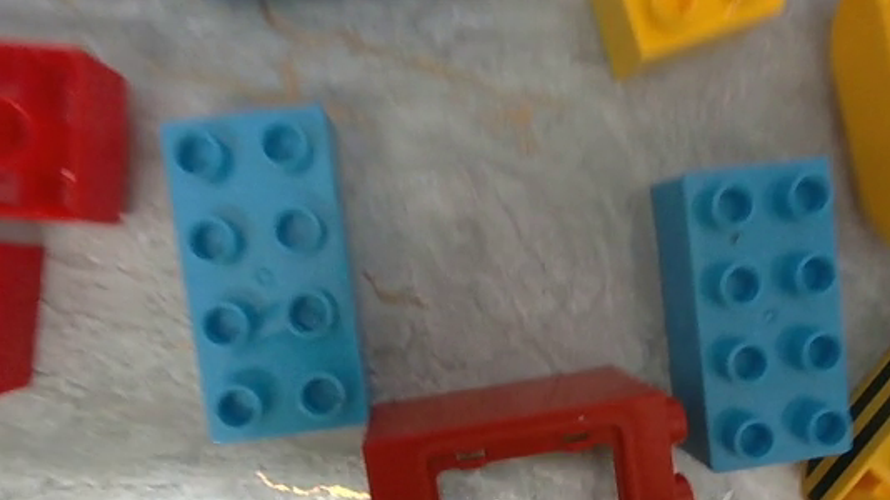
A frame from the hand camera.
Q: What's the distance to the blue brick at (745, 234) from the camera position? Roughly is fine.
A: 0.13 m
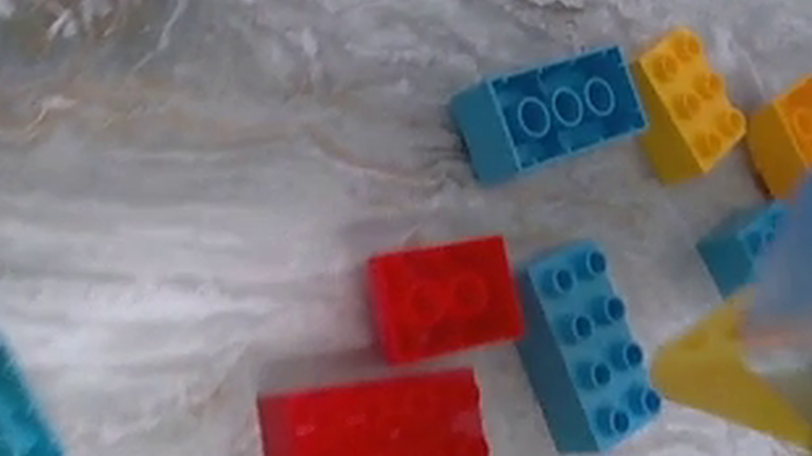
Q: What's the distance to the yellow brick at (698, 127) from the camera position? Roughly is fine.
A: 0.37 m
